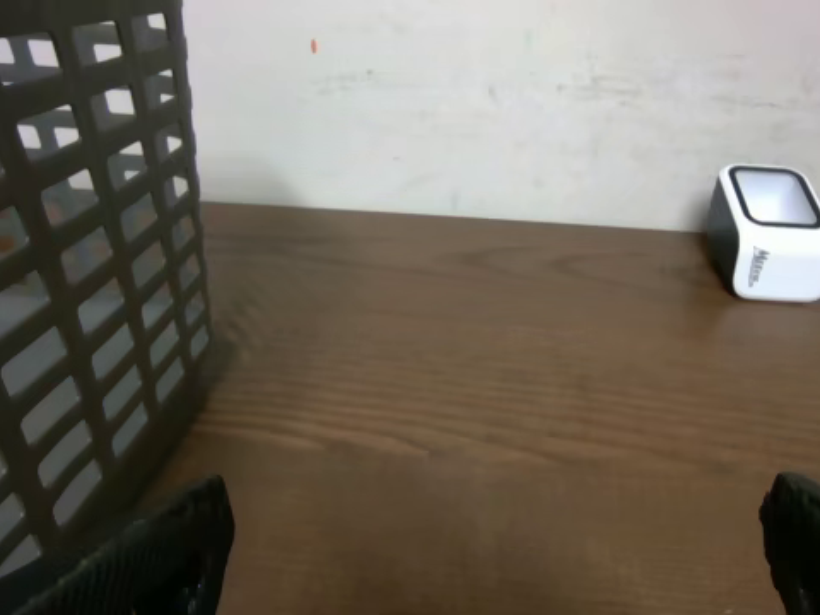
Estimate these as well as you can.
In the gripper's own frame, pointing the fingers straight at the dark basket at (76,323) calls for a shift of 16.1 cm to the left and 2.6 cm down.
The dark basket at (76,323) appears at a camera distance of 21.2 cm.
